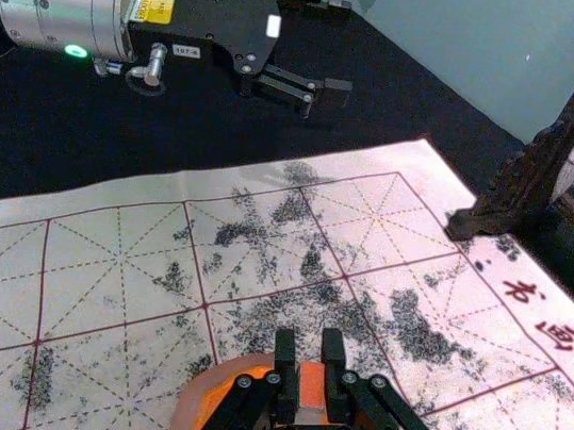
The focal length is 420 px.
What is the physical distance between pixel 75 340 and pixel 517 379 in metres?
0.261

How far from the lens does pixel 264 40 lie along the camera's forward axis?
0.872 ft

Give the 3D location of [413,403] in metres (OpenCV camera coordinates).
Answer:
(0.070, 0.105, 0.233)

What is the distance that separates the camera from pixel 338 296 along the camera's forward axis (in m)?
0.283

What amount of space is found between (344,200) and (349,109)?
154 millimetres

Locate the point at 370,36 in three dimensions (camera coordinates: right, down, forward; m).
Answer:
(0.125, -0.268, 0.622)

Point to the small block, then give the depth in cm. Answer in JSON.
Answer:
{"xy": [312, 386], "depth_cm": 15.2}

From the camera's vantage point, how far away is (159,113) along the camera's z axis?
1.391 ft

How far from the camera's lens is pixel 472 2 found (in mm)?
468

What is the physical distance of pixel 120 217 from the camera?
318 mm

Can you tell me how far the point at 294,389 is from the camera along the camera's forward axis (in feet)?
0.481

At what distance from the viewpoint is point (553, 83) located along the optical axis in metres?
0.393

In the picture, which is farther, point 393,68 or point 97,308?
point 393,68

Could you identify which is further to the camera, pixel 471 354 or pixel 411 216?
pixel 411 216

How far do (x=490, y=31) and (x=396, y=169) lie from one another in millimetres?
209

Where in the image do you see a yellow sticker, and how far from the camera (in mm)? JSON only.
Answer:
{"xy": [154, 7], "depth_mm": 268}

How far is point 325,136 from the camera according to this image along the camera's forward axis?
1.374 ft

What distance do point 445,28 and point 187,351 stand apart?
48.3 centimetres

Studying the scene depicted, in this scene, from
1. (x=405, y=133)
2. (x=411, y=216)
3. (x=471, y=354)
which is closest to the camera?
(x=471, y=354)
